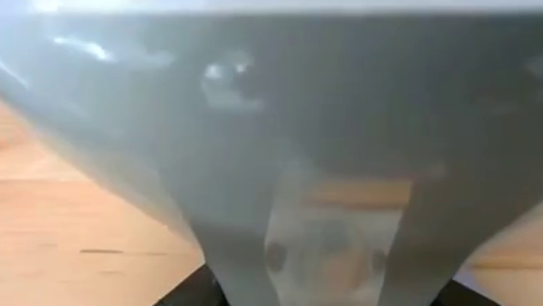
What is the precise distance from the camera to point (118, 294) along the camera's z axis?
0.11 meters

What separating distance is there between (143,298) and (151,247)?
13mm

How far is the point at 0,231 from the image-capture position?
0.11 metres

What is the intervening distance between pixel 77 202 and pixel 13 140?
0.080 feet

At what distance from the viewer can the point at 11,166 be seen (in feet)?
0.38

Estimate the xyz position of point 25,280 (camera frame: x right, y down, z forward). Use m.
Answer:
(-0.065, 0.033, 0.112)

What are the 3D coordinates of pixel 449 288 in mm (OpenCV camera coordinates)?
(32, 24, 78)

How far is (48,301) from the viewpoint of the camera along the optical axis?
0.364 ft

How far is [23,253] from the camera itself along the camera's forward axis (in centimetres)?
11.2

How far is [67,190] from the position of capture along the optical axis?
0.11 metres

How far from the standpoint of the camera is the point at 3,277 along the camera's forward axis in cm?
11.2

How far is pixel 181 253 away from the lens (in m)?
0.11

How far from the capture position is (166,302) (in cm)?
7.2

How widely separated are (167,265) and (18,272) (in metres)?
0.04

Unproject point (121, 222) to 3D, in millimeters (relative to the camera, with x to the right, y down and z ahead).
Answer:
(-39, 18, 112)

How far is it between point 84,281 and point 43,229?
0.02m
